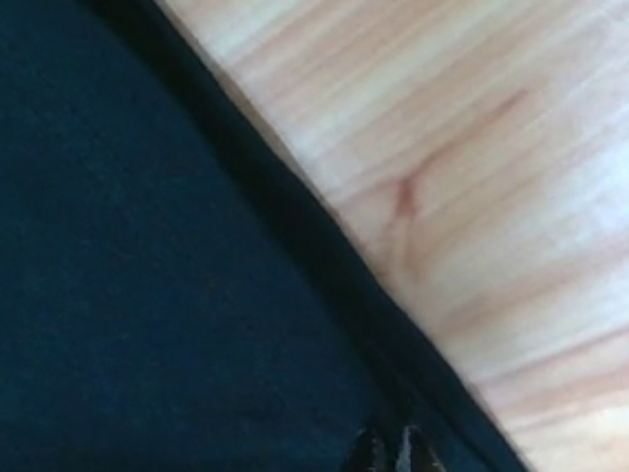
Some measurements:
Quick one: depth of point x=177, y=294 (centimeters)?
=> 15.3 centimeters.
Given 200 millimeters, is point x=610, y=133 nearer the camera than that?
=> Yes.
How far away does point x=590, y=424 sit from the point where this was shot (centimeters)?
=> 15.2 centimeters.
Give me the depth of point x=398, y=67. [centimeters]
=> 13.2 centimeters.
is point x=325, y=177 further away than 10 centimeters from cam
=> Yes.
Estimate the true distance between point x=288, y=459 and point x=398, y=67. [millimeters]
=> 75 millimeters.
